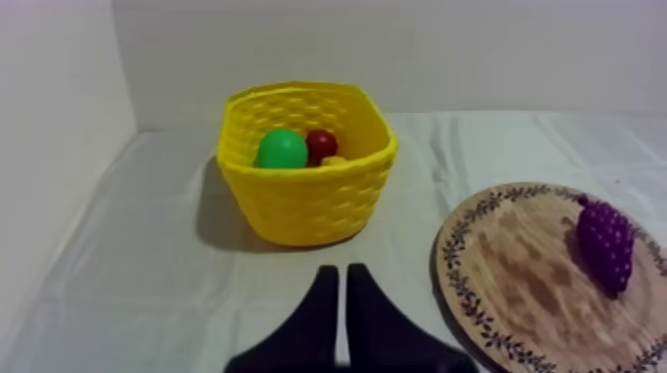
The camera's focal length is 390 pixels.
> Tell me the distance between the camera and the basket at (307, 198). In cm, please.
approx. 38.8 cm
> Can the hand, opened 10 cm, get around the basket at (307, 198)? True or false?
false
